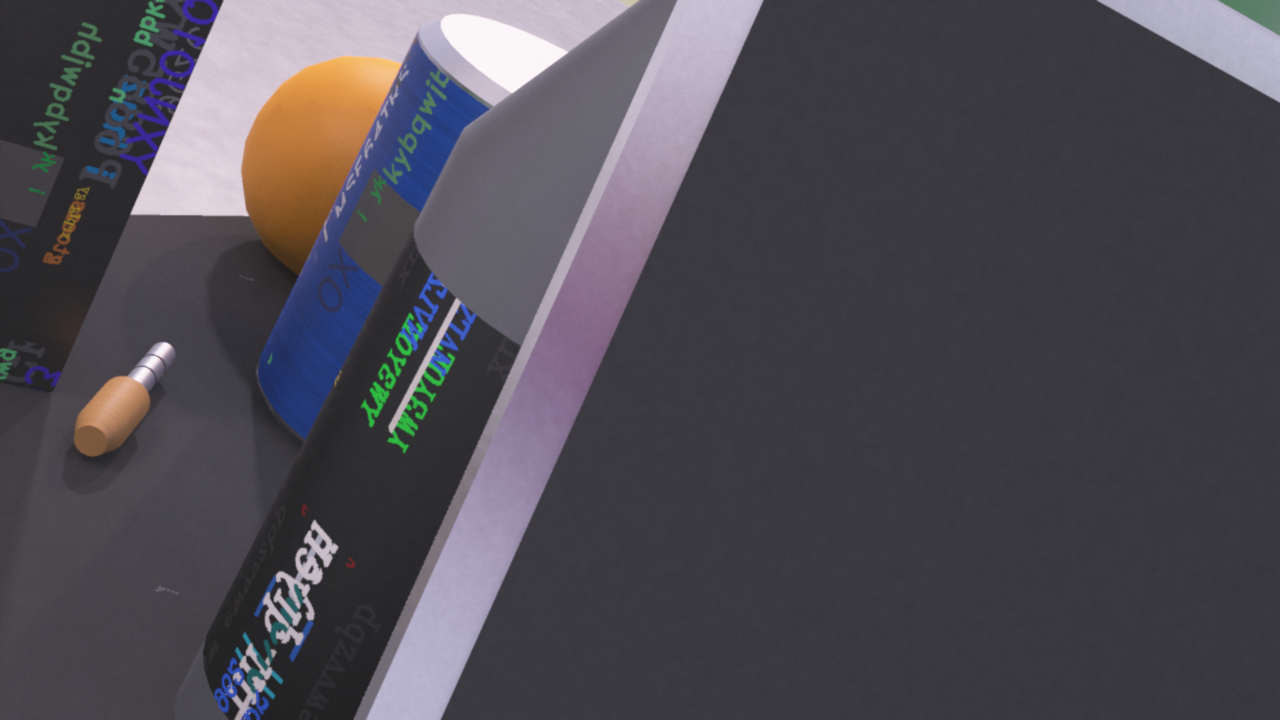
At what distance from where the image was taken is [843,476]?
236 mm

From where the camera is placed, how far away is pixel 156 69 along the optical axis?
0.374 meters

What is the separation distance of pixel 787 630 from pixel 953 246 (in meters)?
0.057

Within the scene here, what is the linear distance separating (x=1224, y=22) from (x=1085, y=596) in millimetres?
84

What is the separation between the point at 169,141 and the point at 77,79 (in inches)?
100.58

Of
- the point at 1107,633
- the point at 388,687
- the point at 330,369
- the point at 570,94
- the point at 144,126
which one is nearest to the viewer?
the point at 388,687

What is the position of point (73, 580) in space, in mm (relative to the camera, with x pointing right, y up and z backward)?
(-116, -45, -354)

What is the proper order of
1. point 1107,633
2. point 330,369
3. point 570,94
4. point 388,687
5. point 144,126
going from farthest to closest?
point 330,369 > point 144,126 > point 570,94 > point 1107,633 > point 388,687

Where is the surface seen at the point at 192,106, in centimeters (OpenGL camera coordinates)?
(-77.8, 44.1, -300.1)

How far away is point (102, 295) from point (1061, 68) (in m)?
0.301

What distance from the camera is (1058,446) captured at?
24.3cm

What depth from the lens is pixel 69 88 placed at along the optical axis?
1.210 ft

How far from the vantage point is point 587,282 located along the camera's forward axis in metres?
0.226

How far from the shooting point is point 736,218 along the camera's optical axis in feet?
0.753

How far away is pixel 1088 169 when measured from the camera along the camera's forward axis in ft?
0.791

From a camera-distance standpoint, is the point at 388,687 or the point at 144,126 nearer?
the point at 388,687

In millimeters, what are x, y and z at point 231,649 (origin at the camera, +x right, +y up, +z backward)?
(-75, -53, -319)

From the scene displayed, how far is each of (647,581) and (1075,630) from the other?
0.064m

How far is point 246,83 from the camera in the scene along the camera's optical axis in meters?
3.233

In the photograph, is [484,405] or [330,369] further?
[330,369]

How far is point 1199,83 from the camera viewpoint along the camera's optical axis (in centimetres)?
24.4

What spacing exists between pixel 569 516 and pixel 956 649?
0.059 m
